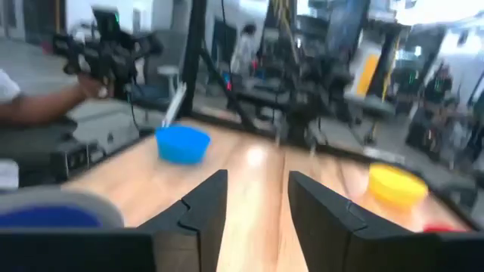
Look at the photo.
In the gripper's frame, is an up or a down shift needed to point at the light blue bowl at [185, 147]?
Down

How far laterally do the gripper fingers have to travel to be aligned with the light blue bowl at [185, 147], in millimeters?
Left 120 millimeters

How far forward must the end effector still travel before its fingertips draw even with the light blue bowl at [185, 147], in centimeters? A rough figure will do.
36 centimeters

